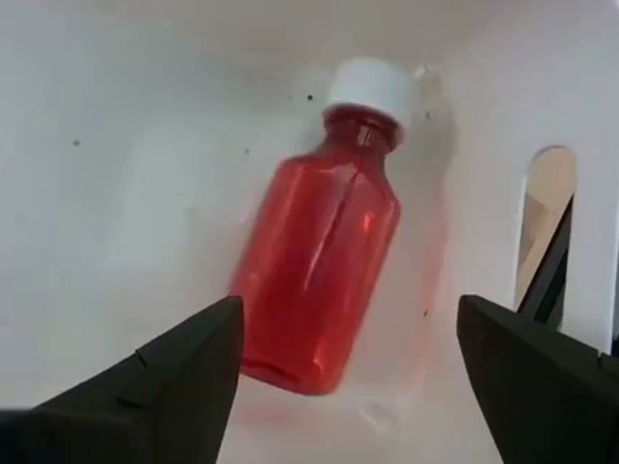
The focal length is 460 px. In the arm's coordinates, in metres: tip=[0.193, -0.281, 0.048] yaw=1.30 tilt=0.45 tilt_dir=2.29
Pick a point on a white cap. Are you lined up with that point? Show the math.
White cap: at (372, 85)
Where the gripper would land: (321, 297)
Offset right in the image ≈ 0.022 m
Offset up in the image ≈ 0.070 m
Image right, in the arm's axes = (cos(yaw), sin(yaw)) = (cos(1.30), sin(1.30)) = (0.267, 0.964)
Image up, in the arm's axes = (-sin(yaw), cos(yaw)) = (-0.964, 0.267)
Move = offset right * image right + offset up * image up = 0.022 * (0.267, 0.964) + 0.070 * (-0.964, 0.267) = (-0.062, 0.040) m
New position = tip + move = (0.193, -0.281) + (-0.062, 0.040) = (0.131, -0.241) m
Distance to move = sqrt((-0.062)^2 + 0.040^2) = 0.074 m
Lined up (within 0.02 m)? 0.074 >= 0.02, so no
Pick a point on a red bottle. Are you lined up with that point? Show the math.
Red bottle: at (328, 214)
Where the gripper would land: (321, 297)
Offset right in the image ≈ 0.003 m
Offset up in the image ≈ 0.026 m
Image right, in the arm's axes = (cos(yaw), sin(yaw)) = (cos(1.30), sin(1.30)) = (0.267, 0.964)
Image up, in the arm's axes = (-sin(yaw), cos(yaw)) = (-0.964, 0.267)
Move = offset right * image right + offset up * image up = 0.003 * (0.267, 0.964) + 0.026 * (-0.964, 0.267) = (-0.024, 0.010) m
New position = tip + move = (0.193, -0.281) + (-0.024, 0.010) = (0.169, -0.271) m
Distance to move = sqrt((-0.024)^2 + 0.010^2) = 0.026 m
Lined up (within 0.02 m)? 0.026 >= 0.02, so no
